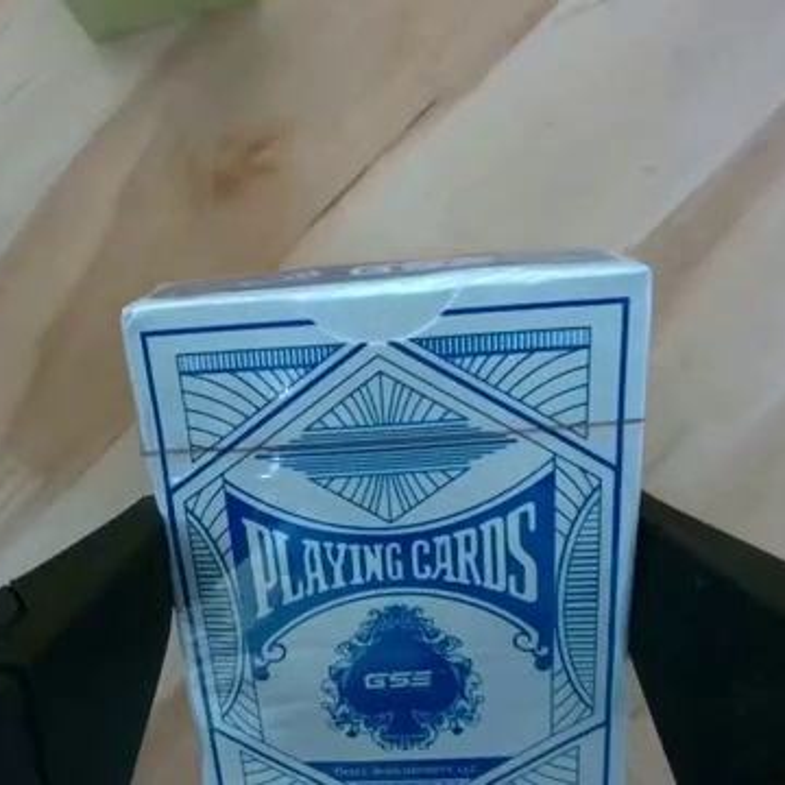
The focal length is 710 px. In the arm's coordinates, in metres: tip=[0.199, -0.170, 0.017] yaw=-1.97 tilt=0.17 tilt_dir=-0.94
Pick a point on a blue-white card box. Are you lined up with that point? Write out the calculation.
Blue-white card box: pixel (389, 406)
Going straight down, the gripper lands at: (385, 522)
Error right in the image ≈ -0.003 m
Error up in the image ≈ 0.023 m
Image right, in the arm's axes = (cos(yaw), sin(yaw)) = (cos(-1.97), sin(-1.97)) = (-0.389, -0.921)
Image up, in the arm's axes = (-sin(yaw), cos(yaw)) = (0.921, -0.389)
Move = error right × image right + error up × image up = -0.003 × (-0.389, -0.921) + 0.023 × (0.921, -0.389) = (0.022, -0.006) m
New position = tip + move = (0.199, -0.170) + (0.022, -0.006) = (0.221, -0.176) m
Length of the move = √(0.022² + (-0.006)²) = 0.023 m
Lined up (within 0.02 m)? 0.023 ≥ 0.02, so no
